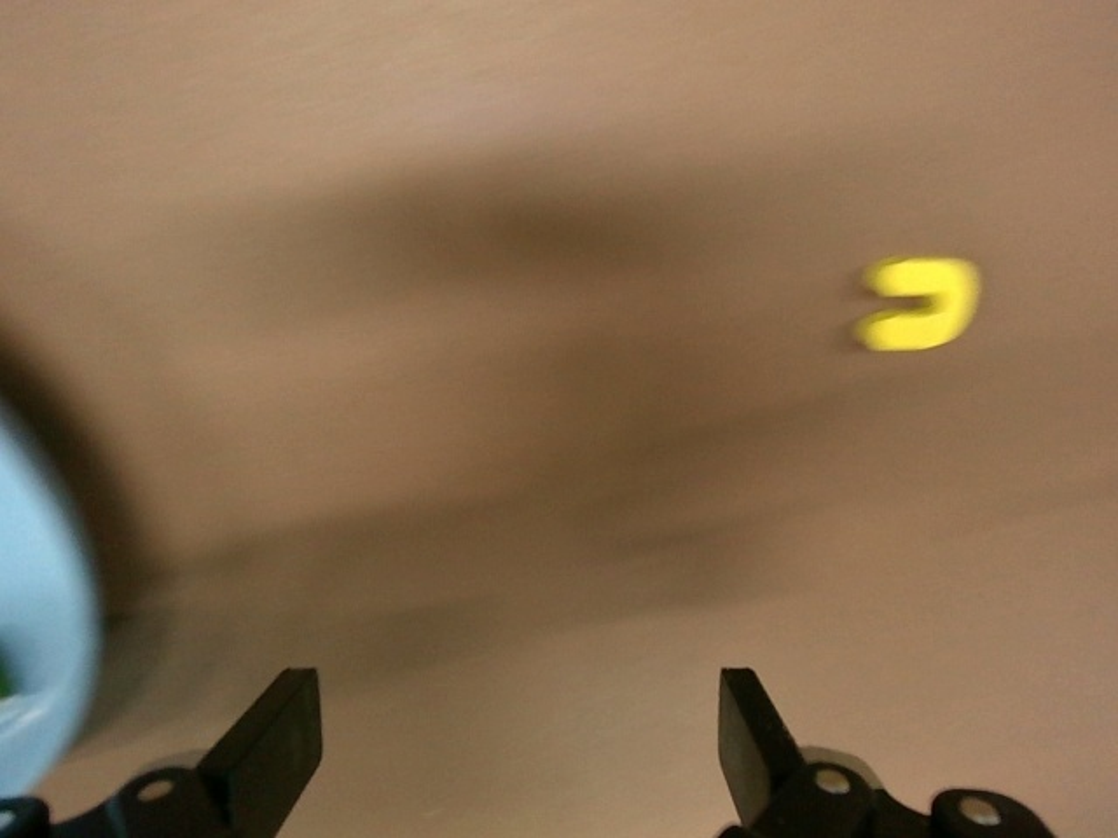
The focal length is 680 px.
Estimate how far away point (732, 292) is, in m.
0.176
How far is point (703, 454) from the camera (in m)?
0.194
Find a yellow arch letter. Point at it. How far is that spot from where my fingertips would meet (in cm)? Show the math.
Where the fingertips would meet: pixel (521, 682), depth ≈ 16.4 cm
Yellow arch letter: pixel (945, 283), depth ≈ 17.3 cm
Ahead = object depth − fingertip depth = 17.3 − 16.4 = 0.9 cm
Right of the fingertips ≈ 10.8 cm
Down from the fingertips ≈ -9.9 cm
Distance = √(ahead² + right² + down²) = √(0.9² + 10.8² + (-9.9)²) = 14.7 cm
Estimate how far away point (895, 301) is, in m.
0.180
